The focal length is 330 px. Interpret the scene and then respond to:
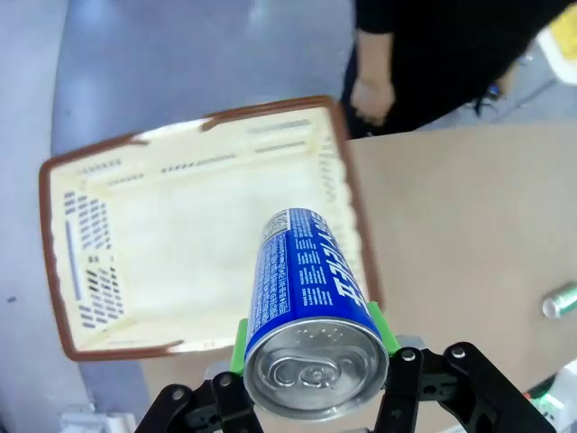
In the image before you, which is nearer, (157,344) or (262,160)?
(157,344)

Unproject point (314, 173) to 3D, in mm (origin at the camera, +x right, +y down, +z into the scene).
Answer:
(40, -80, 534)

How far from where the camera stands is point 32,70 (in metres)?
1.339

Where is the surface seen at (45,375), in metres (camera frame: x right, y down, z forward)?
(-1.177, 0.739, 1.125)

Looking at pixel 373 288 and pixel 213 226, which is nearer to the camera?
pixel 373 288

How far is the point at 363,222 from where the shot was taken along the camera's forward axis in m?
0.336

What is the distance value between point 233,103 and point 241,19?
0.529 metres

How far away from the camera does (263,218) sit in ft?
1.728

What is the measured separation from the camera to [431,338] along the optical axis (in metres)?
0.527

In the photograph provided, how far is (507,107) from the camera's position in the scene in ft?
5.009

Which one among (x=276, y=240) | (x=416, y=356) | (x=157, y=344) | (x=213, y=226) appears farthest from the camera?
(x=213, y=226)

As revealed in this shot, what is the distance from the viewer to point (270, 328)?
0.336 feet

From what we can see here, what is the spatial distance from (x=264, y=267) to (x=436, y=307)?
0.488 meters

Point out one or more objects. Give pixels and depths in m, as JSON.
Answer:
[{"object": "can", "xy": [302, 290], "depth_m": 0.119}]

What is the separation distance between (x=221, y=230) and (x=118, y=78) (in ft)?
4.882

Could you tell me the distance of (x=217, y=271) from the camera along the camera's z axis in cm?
51.8

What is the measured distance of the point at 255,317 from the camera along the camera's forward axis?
0.381ft

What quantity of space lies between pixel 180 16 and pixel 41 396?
7.153 ft
